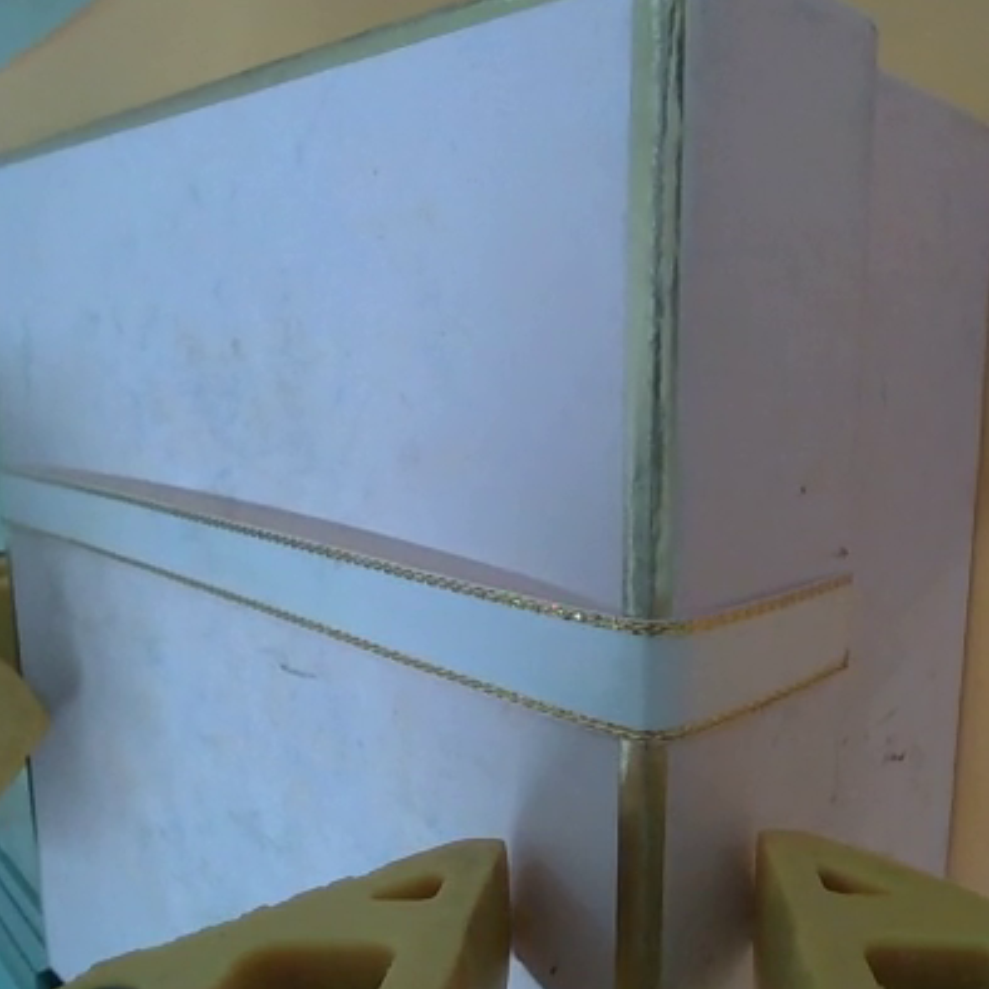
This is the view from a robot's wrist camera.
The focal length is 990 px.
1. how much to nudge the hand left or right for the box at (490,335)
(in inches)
left by 0.5
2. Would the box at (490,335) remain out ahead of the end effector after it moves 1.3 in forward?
No.
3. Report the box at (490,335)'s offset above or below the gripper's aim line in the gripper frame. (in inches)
up by 1.9
